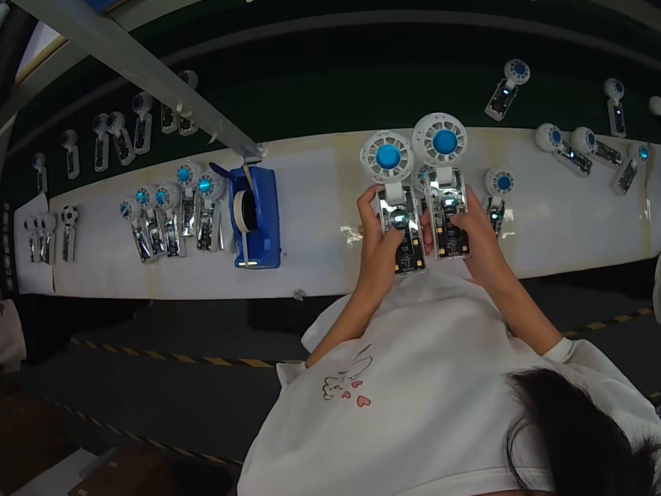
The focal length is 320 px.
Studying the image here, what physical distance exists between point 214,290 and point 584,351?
706 millimetres

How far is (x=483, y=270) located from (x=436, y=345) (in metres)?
0.107

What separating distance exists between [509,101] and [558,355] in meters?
0.534

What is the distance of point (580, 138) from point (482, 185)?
0.276 metres

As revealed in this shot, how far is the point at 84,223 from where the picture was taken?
70.7 centimetres

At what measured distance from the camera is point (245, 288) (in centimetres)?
66.7

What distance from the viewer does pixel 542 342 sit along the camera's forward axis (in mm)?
329

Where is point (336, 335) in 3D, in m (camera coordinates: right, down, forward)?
(0.007, 0.110, 0.389)

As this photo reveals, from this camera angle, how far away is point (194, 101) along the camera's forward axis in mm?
408

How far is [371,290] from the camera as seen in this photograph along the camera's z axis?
0.356 m

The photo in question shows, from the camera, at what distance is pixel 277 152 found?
0.649 meters

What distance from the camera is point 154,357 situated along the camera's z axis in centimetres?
148.5

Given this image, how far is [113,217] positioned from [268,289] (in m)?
0.457

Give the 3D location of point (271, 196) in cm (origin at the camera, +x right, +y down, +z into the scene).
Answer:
(-12.3, -10.4, 63.6)

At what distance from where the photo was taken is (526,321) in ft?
1.078

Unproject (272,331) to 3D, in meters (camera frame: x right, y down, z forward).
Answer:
(-0.272, 0.383, 1.404)

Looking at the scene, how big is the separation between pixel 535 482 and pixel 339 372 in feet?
0.765

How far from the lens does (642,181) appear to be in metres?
0.500
